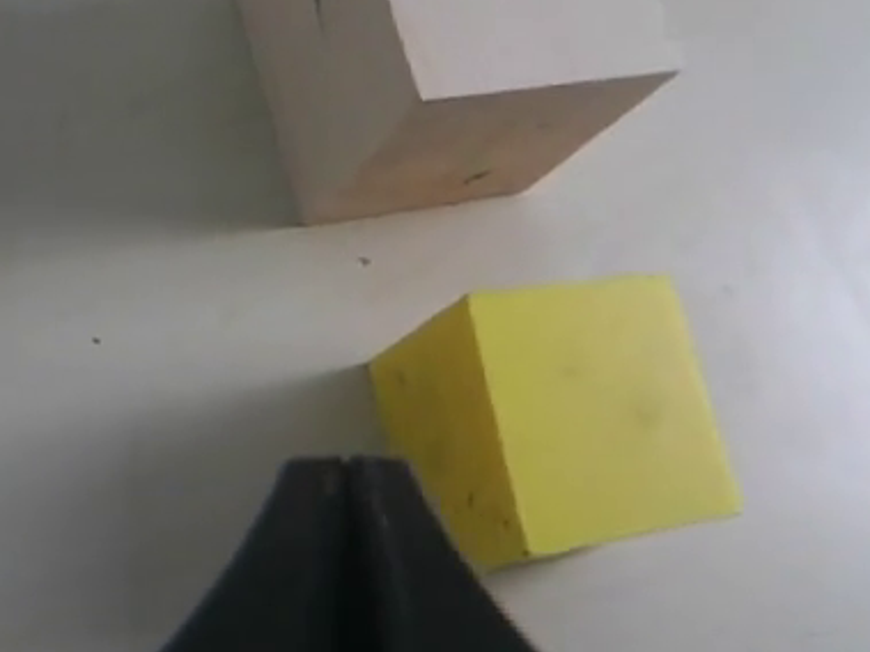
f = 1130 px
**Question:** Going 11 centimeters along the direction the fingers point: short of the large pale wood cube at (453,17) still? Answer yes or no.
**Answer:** Yes.

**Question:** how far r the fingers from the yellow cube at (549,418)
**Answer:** About 14.5 centimeters.

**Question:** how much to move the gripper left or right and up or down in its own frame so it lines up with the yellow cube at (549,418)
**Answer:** Right 4.5 centimeters, down 5.6 centimeters.

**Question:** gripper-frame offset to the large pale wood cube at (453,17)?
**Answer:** Right 2.4 centimeters, up 2.9 centimeters, forward 16.5 centimeters.

